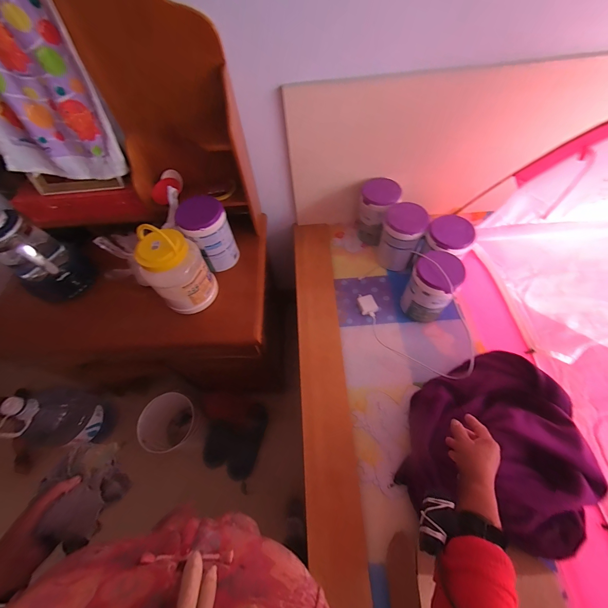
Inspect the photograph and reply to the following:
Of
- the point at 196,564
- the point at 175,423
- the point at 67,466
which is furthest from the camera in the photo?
the point at 175,423

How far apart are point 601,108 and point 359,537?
52.93 inches

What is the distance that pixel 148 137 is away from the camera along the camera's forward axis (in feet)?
2.638

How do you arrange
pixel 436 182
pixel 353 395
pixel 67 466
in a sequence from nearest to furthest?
1. pixel 67 466
2. pixel 353 395
3. pixel 436 182

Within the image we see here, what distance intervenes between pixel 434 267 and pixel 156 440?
1335 millimetres

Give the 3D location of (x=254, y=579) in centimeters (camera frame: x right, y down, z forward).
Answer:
(-4.4, 24.6, 25.6)

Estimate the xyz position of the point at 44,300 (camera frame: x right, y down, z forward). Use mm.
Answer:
(-948, -12, 1047)

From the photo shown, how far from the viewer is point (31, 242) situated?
80.8 cm

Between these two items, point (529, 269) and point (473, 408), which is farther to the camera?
point (529, 269)

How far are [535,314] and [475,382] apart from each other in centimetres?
38.5

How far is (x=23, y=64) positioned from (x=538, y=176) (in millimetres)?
1250

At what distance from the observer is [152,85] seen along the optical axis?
72.5 centimetres

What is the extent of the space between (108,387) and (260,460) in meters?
0.839

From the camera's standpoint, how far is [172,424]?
1.375 meters

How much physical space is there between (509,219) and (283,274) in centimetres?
86.0

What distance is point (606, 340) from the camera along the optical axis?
0.848m

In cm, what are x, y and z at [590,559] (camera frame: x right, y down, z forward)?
(54.6, 48.8, 54.7)

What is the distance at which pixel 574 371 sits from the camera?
2.589ft

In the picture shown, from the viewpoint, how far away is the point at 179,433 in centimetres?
138.5

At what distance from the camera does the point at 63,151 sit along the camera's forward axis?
32.33 inches

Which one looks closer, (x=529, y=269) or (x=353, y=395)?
(x=353, y=395)

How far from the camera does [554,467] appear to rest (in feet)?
1.708
